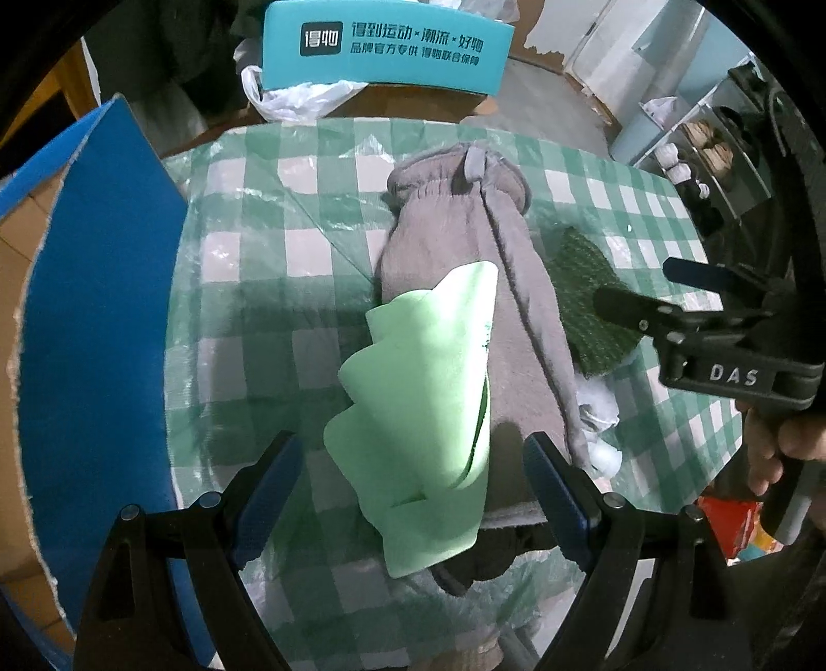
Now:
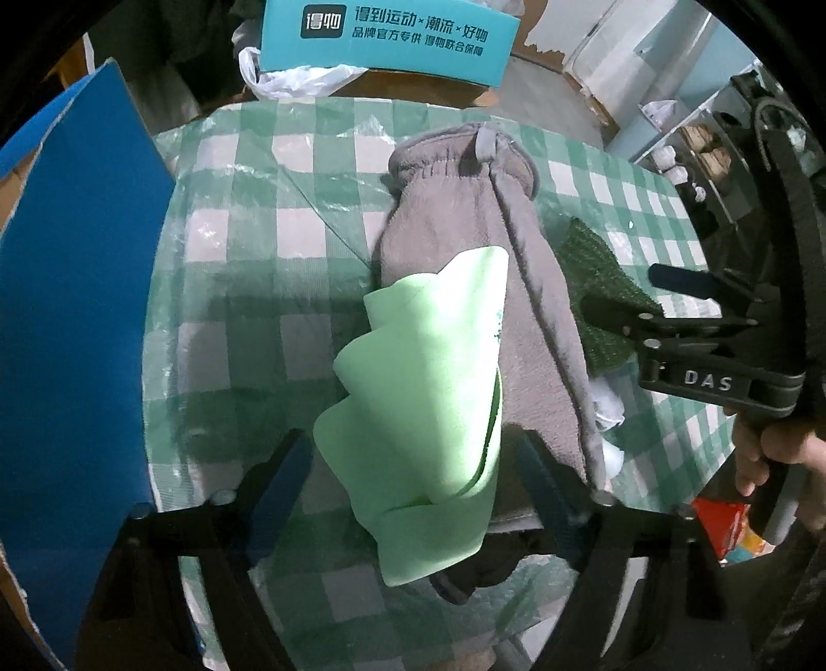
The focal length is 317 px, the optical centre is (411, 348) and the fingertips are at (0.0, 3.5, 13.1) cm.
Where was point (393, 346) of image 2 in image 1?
[392, 357]
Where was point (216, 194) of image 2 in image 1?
[227, 217]
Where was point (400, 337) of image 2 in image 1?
[398, 349]
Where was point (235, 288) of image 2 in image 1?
[248, 305]
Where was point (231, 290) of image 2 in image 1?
[245, 307]
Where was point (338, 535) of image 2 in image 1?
[347, 530]
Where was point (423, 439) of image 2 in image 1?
[419, 441]
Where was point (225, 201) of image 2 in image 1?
[236, 223]
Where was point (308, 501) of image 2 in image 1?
[318, 500]
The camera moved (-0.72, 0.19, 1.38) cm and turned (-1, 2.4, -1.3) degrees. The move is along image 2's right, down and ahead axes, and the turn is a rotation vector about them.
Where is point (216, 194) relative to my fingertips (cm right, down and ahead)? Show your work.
In image 1: (227, 217)
Lens distortion: too large to triangulate
Depth: about 14.8 cm
Right of the camera: about -11.8 cm
Down from the camera: about -9.3 cm
Offset = (right, down, depth) - fingertips = (-11.8, -9.3, 14.8) - (0.0, 3.5, 13.1) = (-11.8, -12.8, 1.7) cm
Would closing now pinch that exact spot? no
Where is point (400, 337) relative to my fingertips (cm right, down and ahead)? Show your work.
In image 1: (398, 349)
Lens distortion: small
With the camera's turn undone = (398, 349) rotated by (1, -2.4, 1.3) degrees = (385, 343)
Shift in x = 385 - 400 = -15 px
Pixels from centre = 385 - 411 = -26 px
Depth = (focal length * move right - pixels from centre * move ahead) / shift = (317 * (-0.72) - (-26) * 1.38) / (-15) = (-228.24 - (-35.88)) / (-15) = -192.36 / (-15) = 12.8 cm
Right of the camera = (x - centre x) * depth / focal length = (400 - 411) * 12.8 / 317 = -0.4 cm
Down from the camera = (y - centre y) * depth / focal length = (337 - 348) * 12.8 / 317 = -0.4 cm
Offset = (right, down, depth) - fingertips = (-0.4, -0.4, 12.8) - (0.0, 3.5, 13.1) = (-0.4, -3.9, -0.3) cm
Would closing now pinch that exact spot? no
